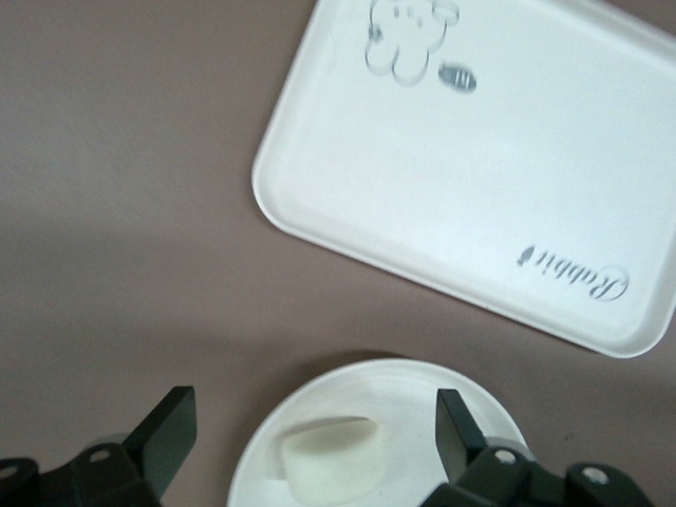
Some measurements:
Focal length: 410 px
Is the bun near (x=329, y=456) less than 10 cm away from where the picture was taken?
no

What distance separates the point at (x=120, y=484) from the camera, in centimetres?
9.2 cm

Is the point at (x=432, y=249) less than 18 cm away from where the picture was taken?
no

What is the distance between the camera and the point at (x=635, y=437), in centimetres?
29.0 cm

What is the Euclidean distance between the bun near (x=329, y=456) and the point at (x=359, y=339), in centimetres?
7.2 cm

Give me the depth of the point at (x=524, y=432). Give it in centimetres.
28.1 cm

